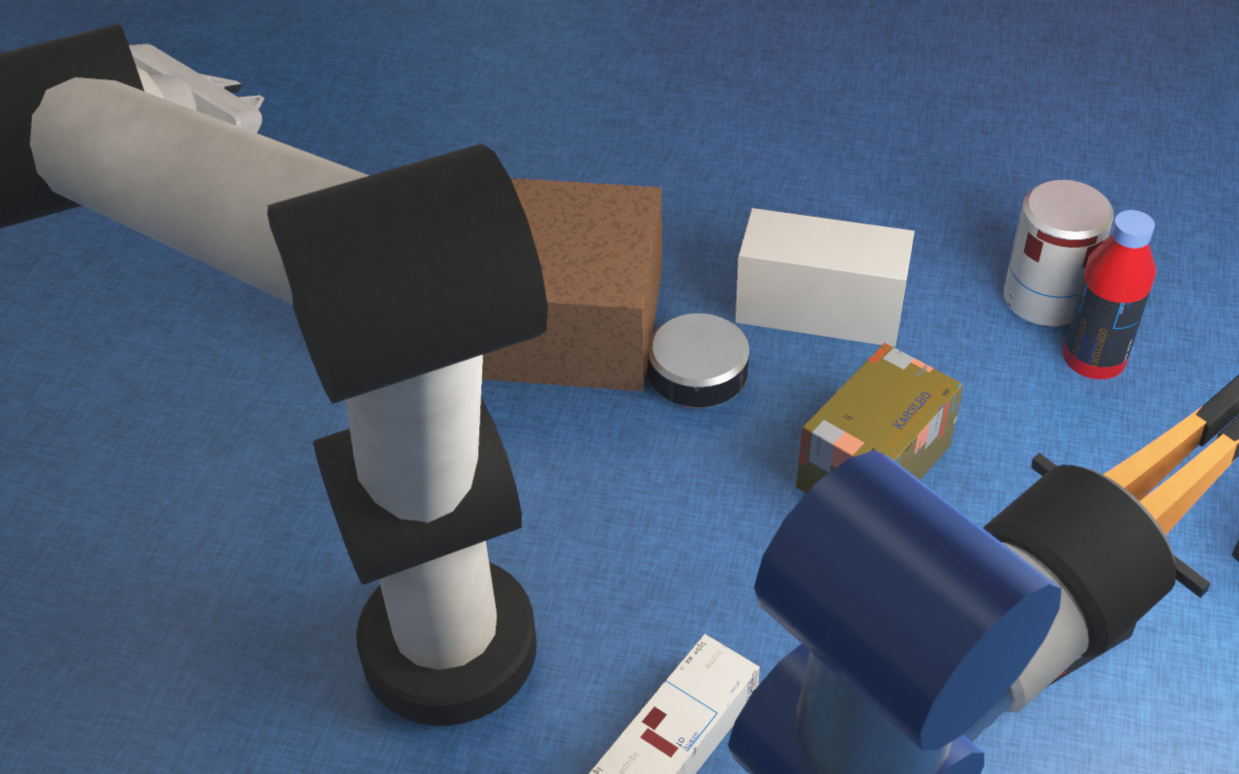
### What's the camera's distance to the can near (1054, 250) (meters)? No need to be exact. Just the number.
1.3

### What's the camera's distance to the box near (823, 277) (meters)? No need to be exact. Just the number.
1.3

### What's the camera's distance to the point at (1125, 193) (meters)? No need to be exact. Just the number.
1.4

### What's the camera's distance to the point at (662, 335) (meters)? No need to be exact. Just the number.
1.3

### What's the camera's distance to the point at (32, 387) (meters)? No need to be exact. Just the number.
1.3

